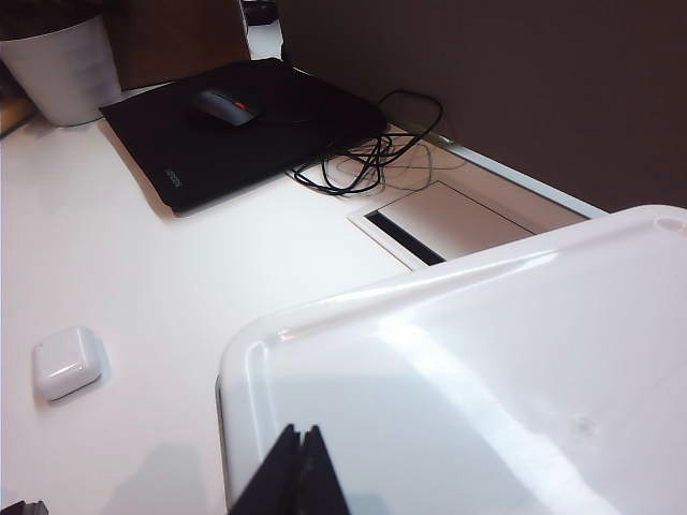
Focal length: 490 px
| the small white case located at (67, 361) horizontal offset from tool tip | 0.19 m to the left |
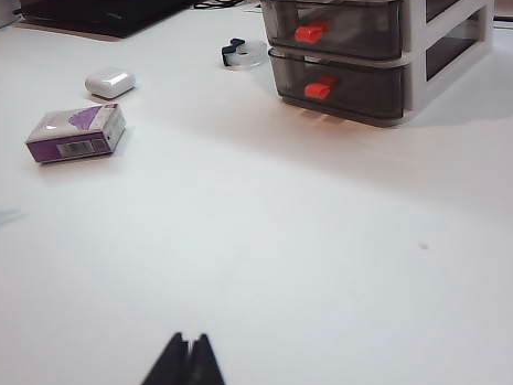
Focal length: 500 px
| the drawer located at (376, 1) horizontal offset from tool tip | 0.10 m to the right |
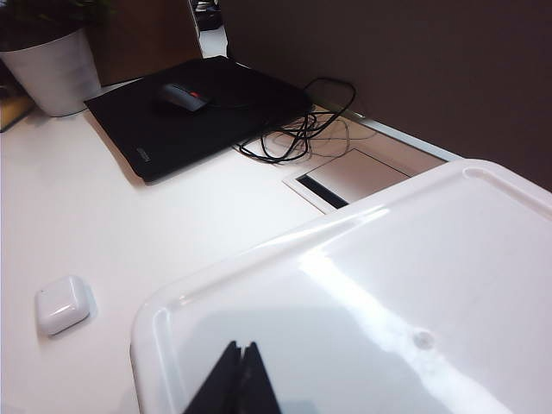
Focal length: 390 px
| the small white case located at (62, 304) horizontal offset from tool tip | 0.19 m to the left |
